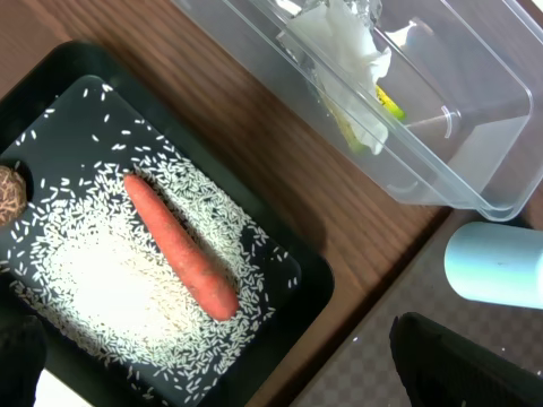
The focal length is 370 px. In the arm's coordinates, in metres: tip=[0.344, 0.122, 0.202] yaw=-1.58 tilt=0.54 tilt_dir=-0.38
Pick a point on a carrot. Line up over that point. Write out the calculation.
Carrot: at (200, 276)
Going straight down, the gripper lands at: (164, 257)
Gap right in the image ~ 0.026 m
Gap up in the image ~ -0.013 m
Image right, in the arm's axes = (cos(yaw), sin(yaw)) = (cos(-1.58), sin(-1.58)) = (-0.009, -1.000)
Image up, in the arm's axes = (-sin(yaw), cos(yaw)) = (1.000, -0.009)
Move = gap right * image right + gap up * image up = 0.026 * (-0.009, -1.000) + (-0.013) * (1.000, -0.009) = (-0.013, -0.026) m
New position = tip + move = (0.344, 0.122) + (-0.013, -0.026) = (0.331, 0.096) m
Distance to move = sqrt((-0.013)**2 + (-0.026)**2) = 0.029 m
Lined up already (within 0.02 m)? 0.029 >= 0.02, so no
